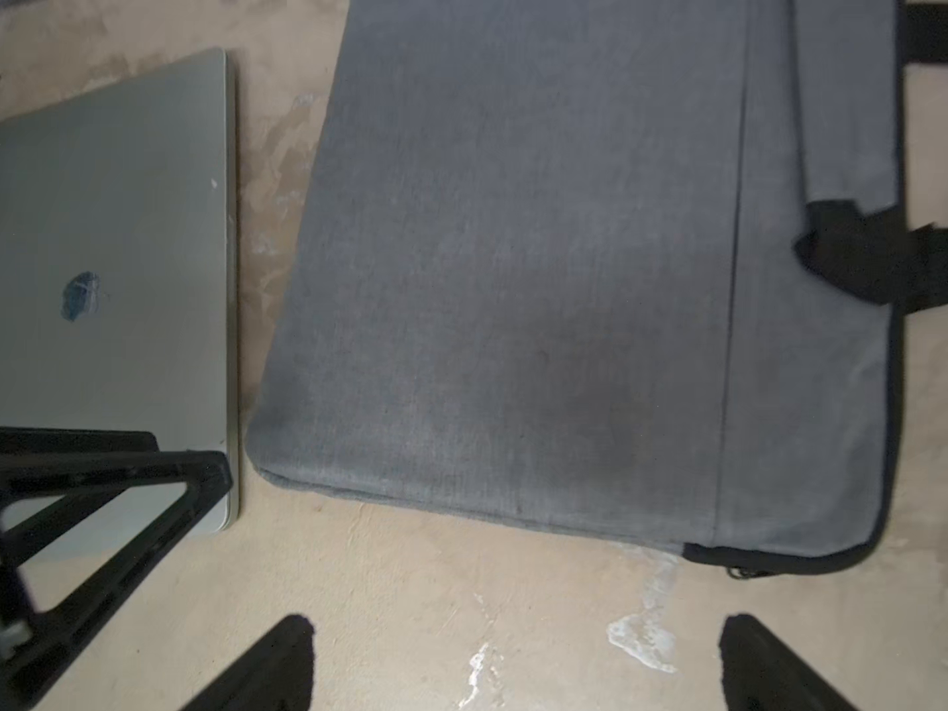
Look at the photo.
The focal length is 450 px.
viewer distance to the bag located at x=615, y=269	20.9 cm.
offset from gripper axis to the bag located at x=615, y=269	Right by 4.4 cm; up by 4.4 cm.
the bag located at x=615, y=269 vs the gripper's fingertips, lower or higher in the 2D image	Higher.
